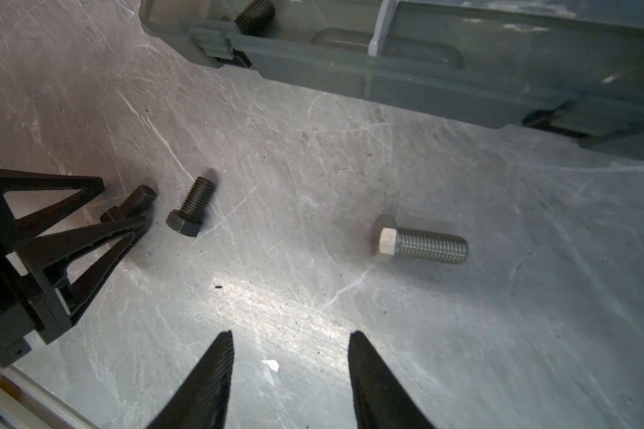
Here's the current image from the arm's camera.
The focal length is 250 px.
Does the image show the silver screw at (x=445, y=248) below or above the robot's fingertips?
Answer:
In the image, the silver screw at (x=445, y=248) is above the robot's fingertips.
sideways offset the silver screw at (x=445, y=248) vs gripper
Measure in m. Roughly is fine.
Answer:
From here, 0.09 m right.
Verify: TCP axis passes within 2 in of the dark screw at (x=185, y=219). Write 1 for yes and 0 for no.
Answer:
0
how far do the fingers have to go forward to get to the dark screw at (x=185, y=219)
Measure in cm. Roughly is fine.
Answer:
9 cm from the fingertips.
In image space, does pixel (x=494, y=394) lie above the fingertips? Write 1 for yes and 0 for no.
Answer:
0.
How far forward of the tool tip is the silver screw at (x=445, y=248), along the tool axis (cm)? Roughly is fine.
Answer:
5 cm from the fingertips.
